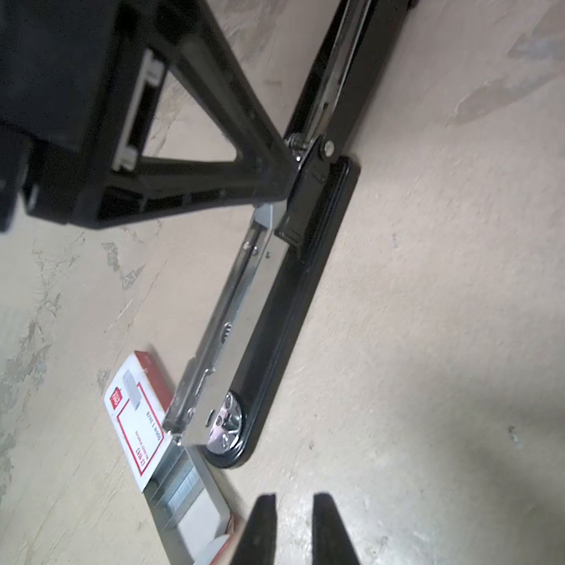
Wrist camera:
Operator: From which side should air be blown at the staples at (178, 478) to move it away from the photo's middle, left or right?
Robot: right
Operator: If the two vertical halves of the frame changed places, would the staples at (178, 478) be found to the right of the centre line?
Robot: yes
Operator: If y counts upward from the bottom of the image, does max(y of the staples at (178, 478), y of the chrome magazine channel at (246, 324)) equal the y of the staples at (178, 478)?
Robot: no
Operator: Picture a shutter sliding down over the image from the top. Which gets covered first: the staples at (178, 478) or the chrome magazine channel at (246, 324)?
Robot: the chrome magazine channel
